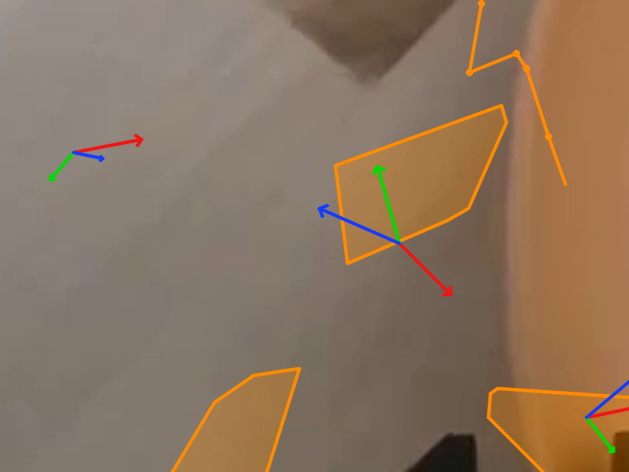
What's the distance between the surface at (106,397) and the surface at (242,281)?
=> 2.4 centimetres
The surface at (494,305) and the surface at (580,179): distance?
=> 2.3 centimetres
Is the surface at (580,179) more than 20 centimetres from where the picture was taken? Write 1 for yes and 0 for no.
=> 0
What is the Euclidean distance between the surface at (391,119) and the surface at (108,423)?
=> 5.8 centimetres
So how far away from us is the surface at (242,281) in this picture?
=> 12.1 centimetres
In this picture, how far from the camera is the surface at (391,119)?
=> 12.5 centimetres
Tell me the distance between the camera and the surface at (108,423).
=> 11.9 centimetres
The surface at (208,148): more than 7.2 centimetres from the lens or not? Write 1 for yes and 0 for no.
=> 1
